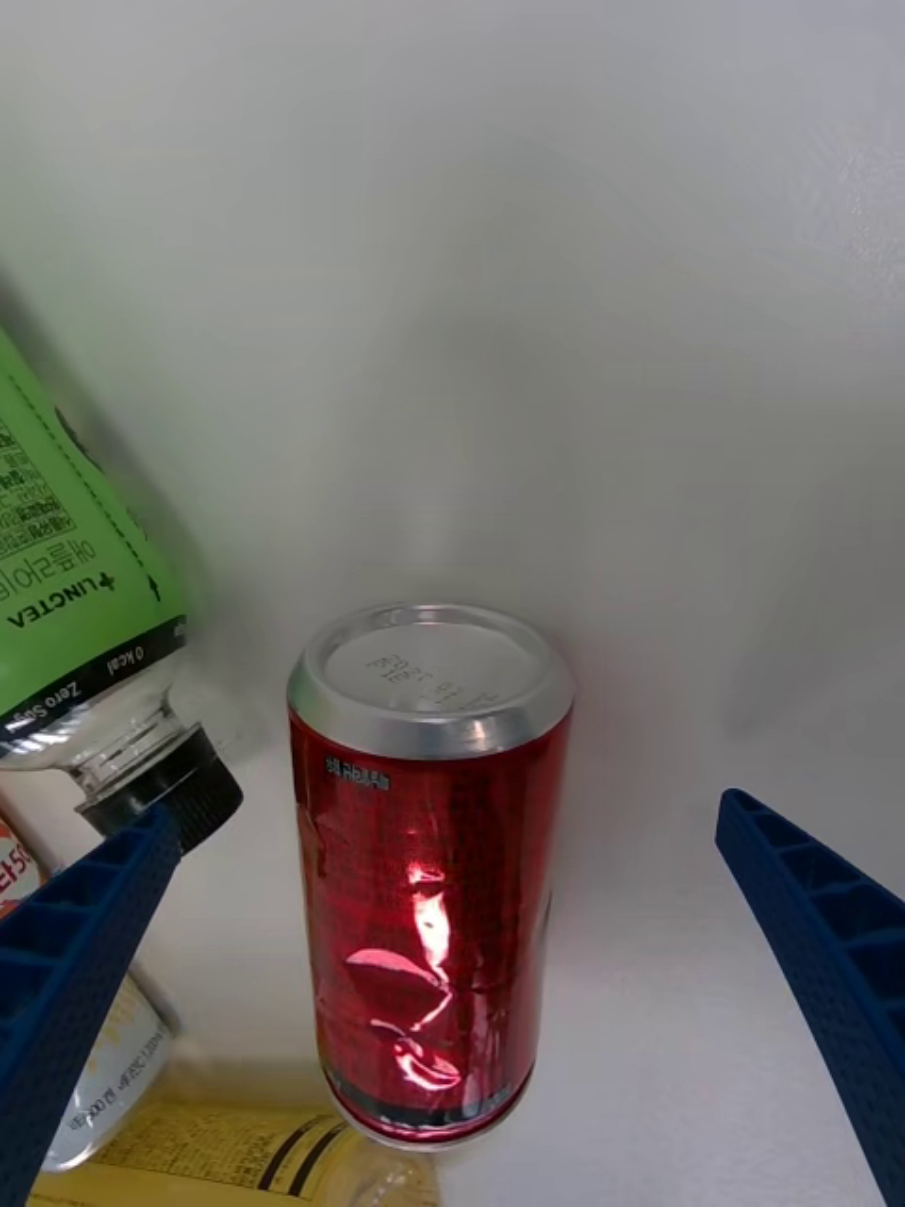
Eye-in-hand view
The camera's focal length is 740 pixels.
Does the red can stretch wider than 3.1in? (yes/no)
No.
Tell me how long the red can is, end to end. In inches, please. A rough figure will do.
4in.
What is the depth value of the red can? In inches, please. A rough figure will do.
5in.
